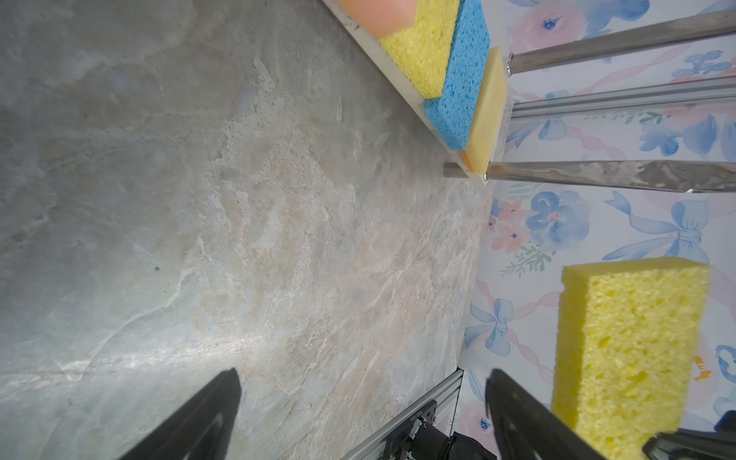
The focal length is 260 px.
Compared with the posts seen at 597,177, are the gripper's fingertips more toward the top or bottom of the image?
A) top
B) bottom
B
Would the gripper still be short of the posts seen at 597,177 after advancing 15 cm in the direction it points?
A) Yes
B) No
A
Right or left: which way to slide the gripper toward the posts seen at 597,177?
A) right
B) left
A
